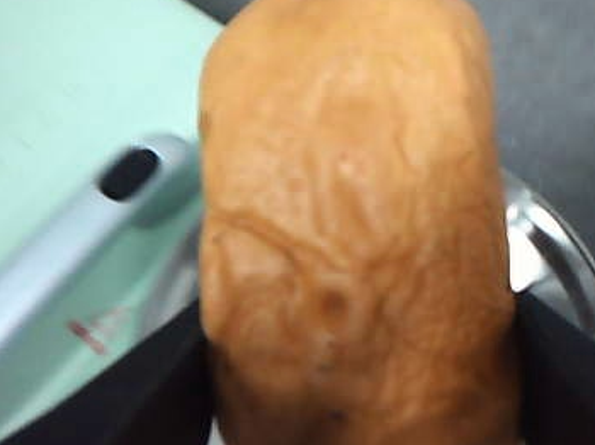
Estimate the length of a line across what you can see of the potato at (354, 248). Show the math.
Physical span ≈ 4.4 cm
Edge pixels: (199, 258), (506, 240)
Span in the image = √((506 − 199)² + (258 − 240)²) = 308 px
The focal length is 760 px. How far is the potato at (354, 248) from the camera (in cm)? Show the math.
Depth = focal length × physical span / span in the image = 760 × 4.4 / 308 = 10.9 cm
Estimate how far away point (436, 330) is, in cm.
10.0
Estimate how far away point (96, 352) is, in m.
0.29
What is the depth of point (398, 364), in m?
0.10
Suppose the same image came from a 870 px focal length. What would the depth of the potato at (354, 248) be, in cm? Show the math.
Depth = focal length × physical span / span in the image = 870 × 4.4 / 308 = 12.4 cm
